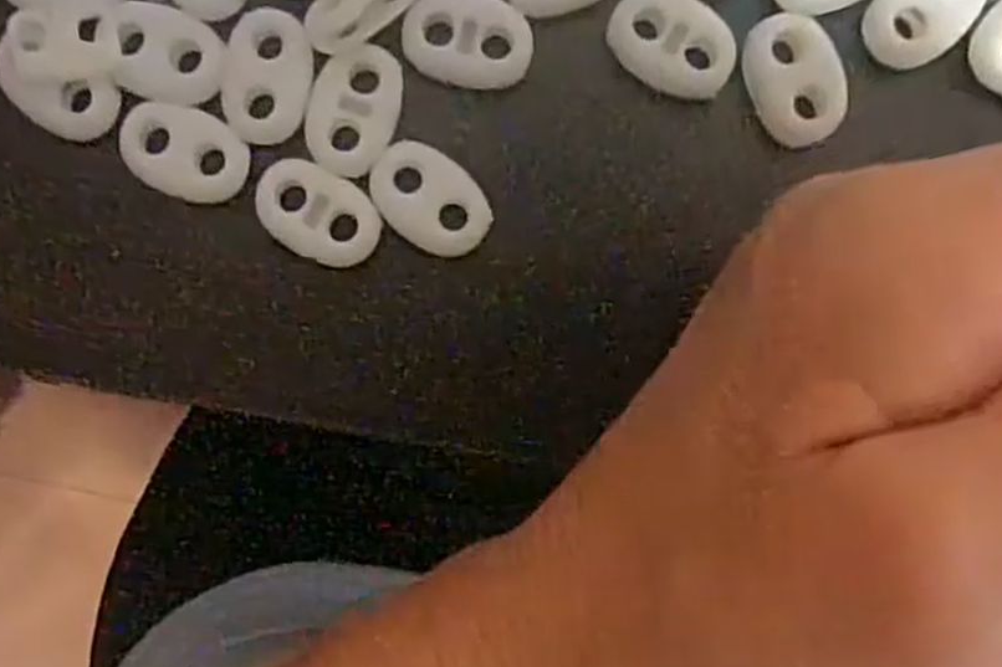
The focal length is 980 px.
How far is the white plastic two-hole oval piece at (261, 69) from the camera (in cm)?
16.8
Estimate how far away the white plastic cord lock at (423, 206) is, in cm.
17.2
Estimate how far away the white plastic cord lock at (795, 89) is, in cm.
16.8
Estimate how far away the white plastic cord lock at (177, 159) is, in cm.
17.0
